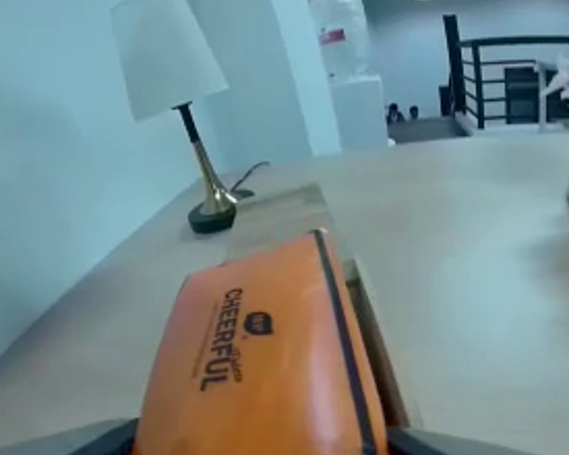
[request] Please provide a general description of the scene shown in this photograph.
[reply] An orange packet printed with the word "CHEERFUL" is seen close to the camera, above a pale tabletop with a wooden, box-like object on it. A table lamp with a white shade stands further back near a pale wall. In the background there are a large water bottle on a white stand, a dark railing and the heads of some people.
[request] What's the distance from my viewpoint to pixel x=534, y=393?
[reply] Close to 0.160m.
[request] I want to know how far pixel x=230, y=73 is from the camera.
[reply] The camera is 1.003m from pixel x=230, y=73.
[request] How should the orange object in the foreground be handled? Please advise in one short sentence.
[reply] It should be gripped gently so that its soft packaging is not crushed or torn.
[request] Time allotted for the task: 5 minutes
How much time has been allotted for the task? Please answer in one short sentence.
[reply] The time allotted for the task is 5 minutes.
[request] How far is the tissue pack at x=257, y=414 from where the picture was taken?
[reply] Maybe 0.085m.
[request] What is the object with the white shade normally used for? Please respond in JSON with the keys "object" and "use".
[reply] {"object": "table lamp", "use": "providing light"}
